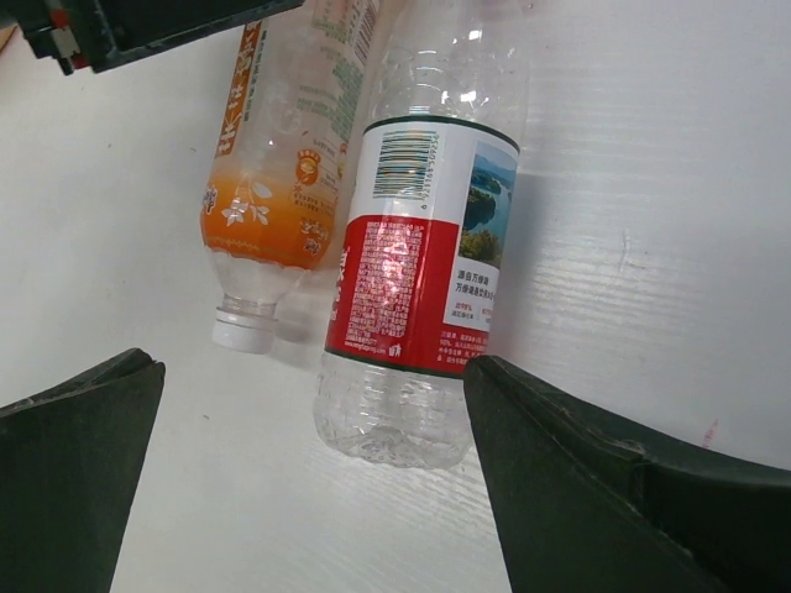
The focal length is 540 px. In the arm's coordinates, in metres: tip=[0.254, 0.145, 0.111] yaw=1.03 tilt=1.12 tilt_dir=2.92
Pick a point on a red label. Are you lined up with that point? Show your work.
Red label: pixel (391, 332)
Where the gripper would land if lowered vertically: (379, 362)
Offset right in the image ≈ 0.004 m
Offset up in the image ≈ 0.011 m
Image right, in the arm's axes = (cos(yaw), sin(yaw)) = (cos(1.03), sin(1.03)) = (0.515, 0.857)
Image up, in the arm's axes = (-sin(yaw), cos(yaw)) = (-0.857, 0.515)
Move = offset right · image right + offset up · image up = 0.004 · (0.515, 0.857) + 0.011 · (-0.857, 0.515) = (-0.007, 0.009) m
Target = tip + move = (0.254, 0.145) + (-0.007, 0.009) = (0.247, 0.154) m
Distance to move = √((-0.007)² + 0.009²) = 0.011 m
Lined up (within 0.02 m)? 0.011 < 0.02, so yes
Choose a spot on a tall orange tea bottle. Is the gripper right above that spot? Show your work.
Tall orange tea bottle: pixel (271, 197)
Where the gripper would land if lowered vertically: (379, 362)
Offset right in the image ≈ -0.055 m
Offset up in the image ≈ 0.072 m
Image right, in the arm's axes = (cos(yaw), sin(yaw)) = (cos(1.03), sin(1.03)) = (0.515, 0.857)
Image up, in the arm's axes = (-sin(yaw), cos(yaw)) = (-0.857, 0.515)
Move = offset right · image right + offset up · image up = -0.055 · (0.515, 0.857) + 0.072 · (-0.857, 0.515) = (-0.090, -0.010) m
Target = tip + move = (0.254, 0.145) + (-0.090, -0.010) = (0.164, 0.135) m
Distance to move = √((-0.090)² + (-0.010)²) = 0.091 m
Lined up (within 0.02 m)? 0.091 ≥ 0.02, so no
